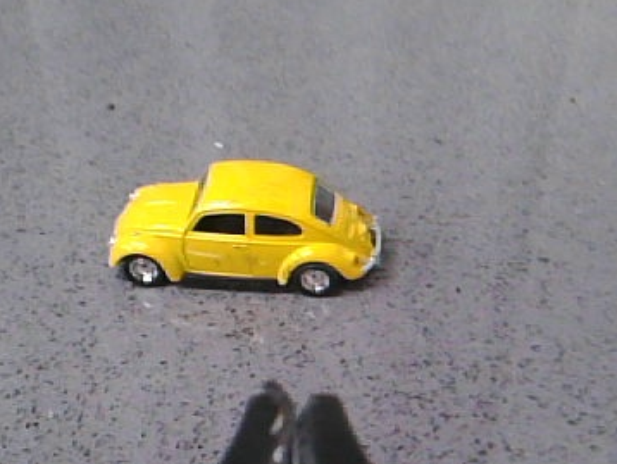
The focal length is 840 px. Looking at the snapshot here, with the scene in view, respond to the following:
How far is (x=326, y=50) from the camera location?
0.53 m

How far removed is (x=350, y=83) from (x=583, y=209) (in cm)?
16.3

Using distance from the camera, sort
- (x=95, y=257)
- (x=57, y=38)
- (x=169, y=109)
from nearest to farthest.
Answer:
(x=95, y=257) < (x=169, y=109) < (x=57, y=38)

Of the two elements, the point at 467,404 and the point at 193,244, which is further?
the point at 193,244

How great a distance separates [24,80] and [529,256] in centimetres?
31.1

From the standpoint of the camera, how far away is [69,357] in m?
0.31

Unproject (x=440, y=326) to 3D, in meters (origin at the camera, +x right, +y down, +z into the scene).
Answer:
(0.051, 0.036, 0.325)

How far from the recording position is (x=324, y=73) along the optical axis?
50.3 centimetres

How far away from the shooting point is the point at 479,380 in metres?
0.30

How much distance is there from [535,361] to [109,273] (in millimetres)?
174

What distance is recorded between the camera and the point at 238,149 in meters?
0.43

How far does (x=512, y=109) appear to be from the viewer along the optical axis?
463mm

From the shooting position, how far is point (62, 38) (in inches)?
21.40

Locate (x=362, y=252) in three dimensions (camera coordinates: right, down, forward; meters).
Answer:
(0.022, 0.008, 0.339)

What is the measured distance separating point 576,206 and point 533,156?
4.5cm

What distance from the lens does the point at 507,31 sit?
0.55m

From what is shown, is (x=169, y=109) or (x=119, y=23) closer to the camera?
(x=169, y=109)

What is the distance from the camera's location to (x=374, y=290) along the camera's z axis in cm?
34.2

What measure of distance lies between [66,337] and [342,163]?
0.17 metres

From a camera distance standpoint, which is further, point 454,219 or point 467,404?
point 454,219

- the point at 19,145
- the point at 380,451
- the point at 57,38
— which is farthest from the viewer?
the point at 57,38

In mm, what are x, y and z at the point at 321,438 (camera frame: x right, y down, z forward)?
(1, 24, 98)

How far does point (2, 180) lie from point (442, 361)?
232 millimetres
